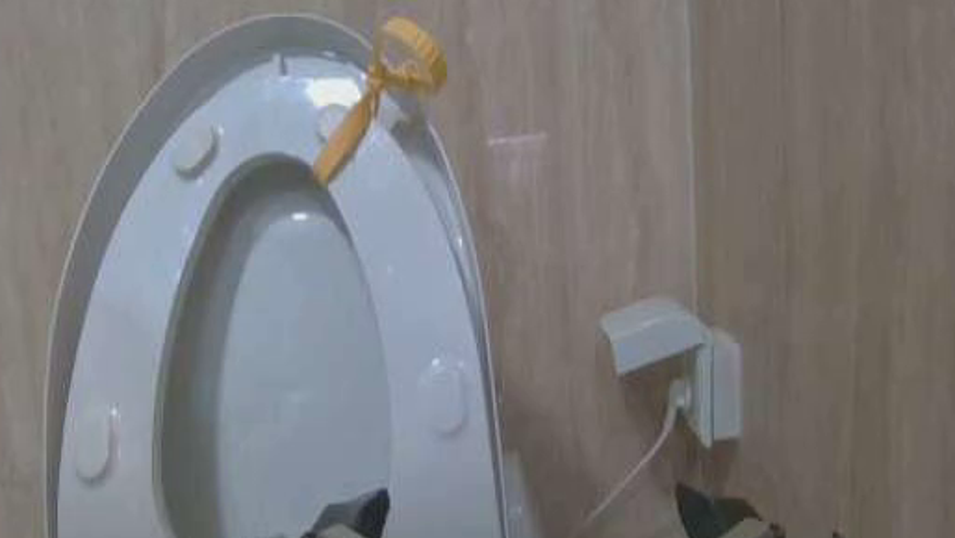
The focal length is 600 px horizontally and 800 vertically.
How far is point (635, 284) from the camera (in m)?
0.814
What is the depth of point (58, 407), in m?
0.528
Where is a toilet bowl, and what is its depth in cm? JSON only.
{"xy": [269, 351], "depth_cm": 56.0}
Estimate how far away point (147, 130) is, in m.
0.556
